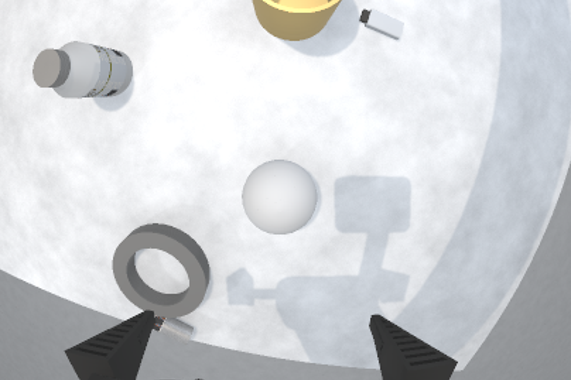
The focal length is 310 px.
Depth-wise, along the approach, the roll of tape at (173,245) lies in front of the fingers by 6 inches.
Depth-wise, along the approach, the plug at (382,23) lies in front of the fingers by 7 inches.
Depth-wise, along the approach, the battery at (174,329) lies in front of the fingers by 6 inches.
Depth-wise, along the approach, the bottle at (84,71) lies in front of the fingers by 4 inches.
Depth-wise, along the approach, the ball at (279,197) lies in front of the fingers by 4 inches.
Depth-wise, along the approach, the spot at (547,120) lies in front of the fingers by 7 inches.
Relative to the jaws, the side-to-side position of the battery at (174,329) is 5 inches to the left.
